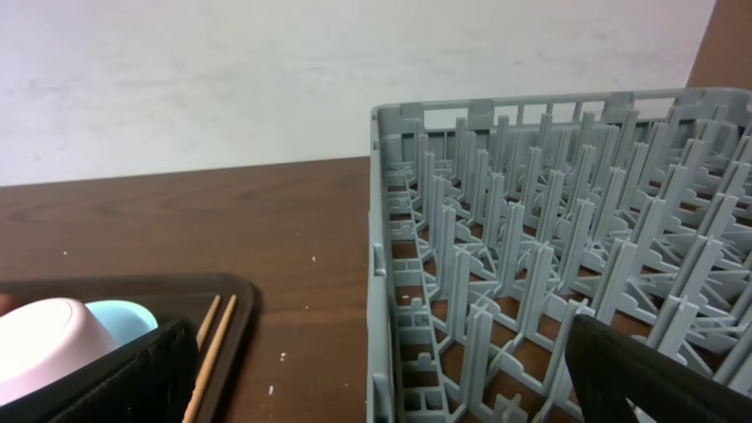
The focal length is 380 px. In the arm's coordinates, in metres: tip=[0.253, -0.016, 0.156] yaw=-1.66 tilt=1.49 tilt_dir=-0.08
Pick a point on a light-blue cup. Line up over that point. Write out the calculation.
Light-blue cup: pixel (126, 319)
Going straight down, the gripper lands: below the image
Gap right in the image ≈ -0.188 m
Gap up in the image ≈ 0.132 m
Image right, in the arm's axes = (cos(yaw), sin(yaw)) = (cos(-1.66), sin(-1.66)) = (-0.089, -0.996)
Image up, in the arm's axes = (-sin(yaw), cos(yaw)) = (0.996, -0.089)
Move = gap right × image right + gap up × image up = -0.188 × (-0.089, -0.996) + 0.132 × (0.996, -0.089) = (0.148, 0.175) m
Goal = tip + move = (0.253, -0.016) + (0.148, 0.175) = (0.401, 0.159) m
Length of the move = √(0.148² + 0.175²) = 0.229 m
Lined up before the move (within 0.02 m)? 0.229 ≥ 0.02, so no
